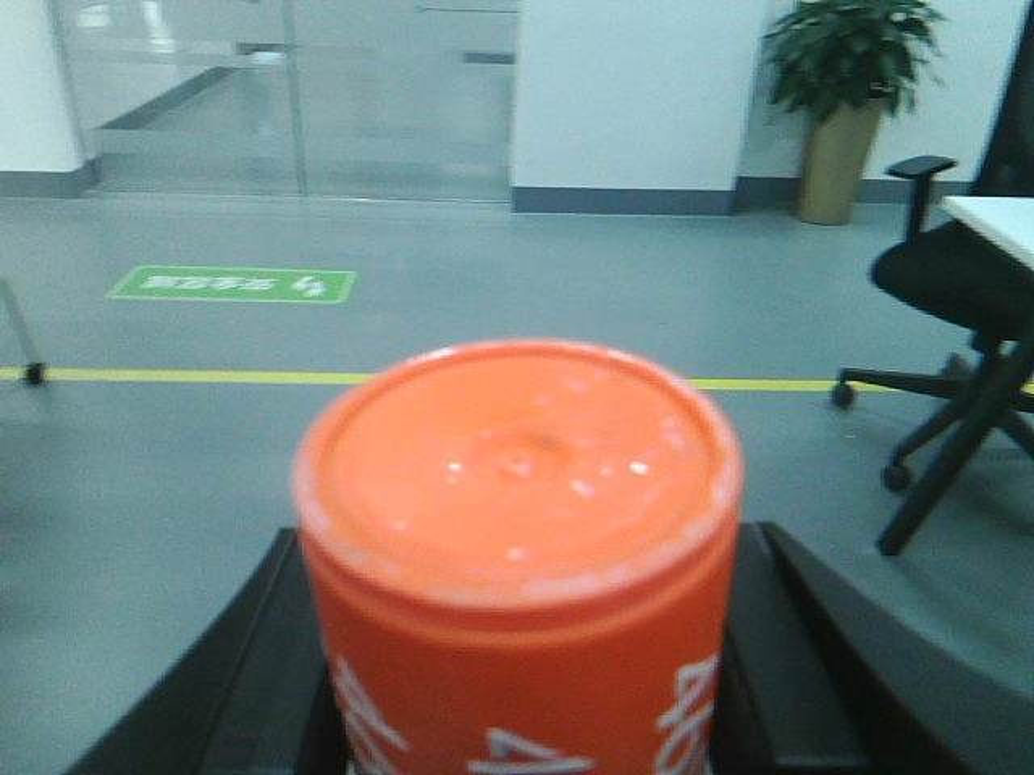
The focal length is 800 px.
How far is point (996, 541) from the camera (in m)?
1.610
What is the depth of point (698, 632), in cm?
7.3
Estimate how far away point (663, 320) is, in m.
2.549
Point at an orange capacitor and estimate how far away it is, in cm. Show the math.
Pixel: (517, 535)
Endpoints: (304, 557), (734, 557)
Apparent size = 734 - 304 = 430 px
Real size ~ 4.1 cm
Distance = focal length * real size / apparent size = 800 * 4.1 / 430 = 7.6 cm
